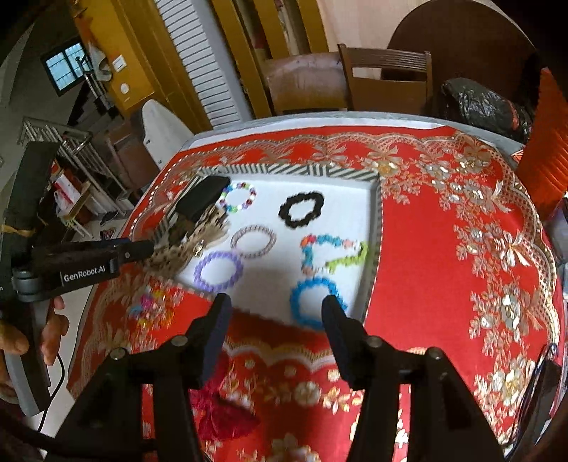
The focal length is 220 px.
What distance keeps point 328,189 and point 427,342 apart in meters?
0.255

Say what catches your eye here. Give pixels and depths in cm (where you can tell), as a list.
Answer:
- blue bracelet [314, 302]
- orange-mixed bracelet [149, 306]
- black scrunchie [300, 209]: 31.4 cm
- red scrunchie [227, 415]: 16.8 cm
- purple bracelet [218, 272]

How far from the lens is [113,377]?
0.164 feet

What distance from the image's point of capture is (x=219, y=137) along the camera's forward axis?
1.809ft

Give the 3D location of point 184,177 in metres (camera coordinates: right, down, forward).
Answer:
(-0.215, -0.158, 0.474)

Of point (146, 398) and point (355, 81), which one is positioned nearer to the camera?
point (146, 398)

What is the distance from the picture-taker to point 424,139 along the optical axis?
352 mm

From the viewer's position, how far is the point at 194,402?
180 millimetres

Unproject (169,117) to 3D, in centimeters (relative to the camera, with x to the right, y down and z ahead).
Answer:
(-48.1, -57.1, 78.9)

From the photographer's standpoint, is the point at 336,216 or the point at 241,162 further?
the point at 241,162

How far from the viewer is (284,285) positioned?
0.833ft

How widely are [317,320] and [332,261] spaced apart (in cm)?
7.4

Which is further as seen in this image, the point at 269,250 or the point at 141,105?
the point at 141,105

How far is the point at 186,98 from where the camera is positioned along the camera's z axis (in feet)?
3.021

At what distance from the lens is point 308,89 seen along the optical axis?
77.9cm

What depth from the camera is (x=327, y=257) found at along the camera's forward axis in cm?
26.1

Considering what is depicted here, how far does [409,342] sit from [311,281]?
135 mm

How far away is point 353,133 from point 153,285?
19.38 inches
